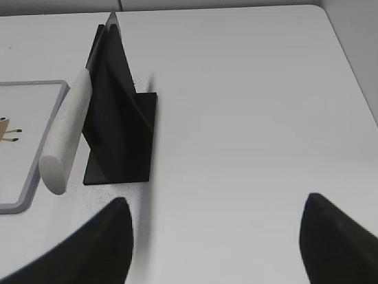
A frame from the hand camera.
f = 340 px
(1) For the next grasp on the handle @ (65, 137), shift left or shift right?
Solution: Aligning the TCP with the handle @ (65, 137) requires a shift to the left.
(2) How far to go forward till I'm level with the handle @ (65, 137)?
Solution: In the pointing direction, the distance still to close between the jaws and the handle @ (65, 137) is 5.7 in.
